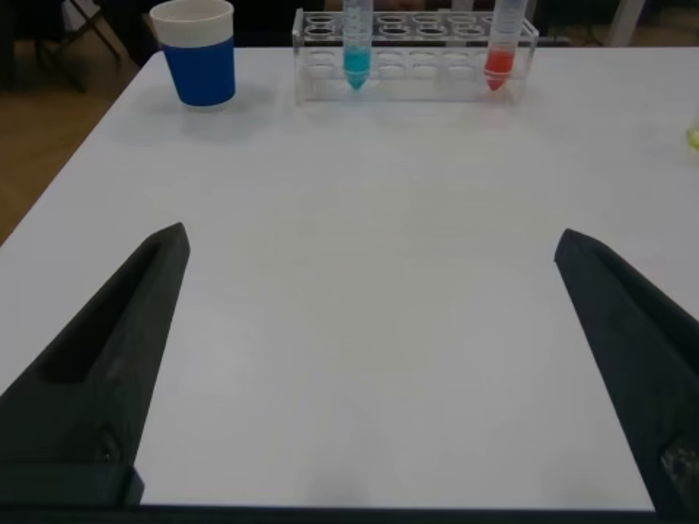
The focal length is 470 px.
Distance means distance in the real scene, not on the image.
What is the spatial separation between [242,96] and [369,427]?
0.392m

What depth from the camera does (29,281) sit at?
0.303 meters

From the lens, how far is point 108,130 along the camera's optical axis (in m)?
0.447

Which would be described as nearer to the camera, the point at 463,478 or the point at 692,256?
the point at 463,478

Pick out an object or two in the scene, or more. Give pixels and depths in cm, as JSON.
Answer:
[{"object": "red-pigment tube", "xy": [503, 47], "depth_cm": 46.5}, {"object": "blue-liquid tube", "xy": [356, 47], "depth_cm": 46.8}]

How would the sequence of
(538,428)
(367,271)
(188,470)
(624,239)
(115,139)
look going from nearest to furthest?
(188,470)
(538,428)
(367,271)
(624,239)
(115,139)

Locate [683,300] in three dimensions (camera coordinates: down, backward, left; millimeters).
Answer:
(25, -307, -213)

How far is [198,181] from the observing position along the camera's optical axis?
0.389 meters

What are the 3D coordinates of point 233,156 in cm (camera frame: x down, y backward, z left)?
(-9.5, -41.7, 10.4)

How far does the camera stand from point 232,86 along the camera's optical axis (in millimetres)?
488

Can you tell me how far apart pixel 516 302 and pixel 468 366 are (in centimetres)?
6.2

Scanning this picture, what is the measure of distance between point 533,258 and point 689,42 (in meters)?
3.190

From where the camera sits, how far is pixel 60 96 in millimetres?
2109

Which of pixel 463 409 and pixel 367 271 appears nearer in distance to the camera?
pixel 463 409

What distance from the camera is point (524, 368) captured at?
0.266 meters

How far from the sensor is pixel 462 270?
321mm

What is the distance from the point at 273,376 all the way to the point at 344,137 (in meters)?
0.262

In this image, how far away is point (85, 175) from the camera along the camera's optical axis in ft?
1.283
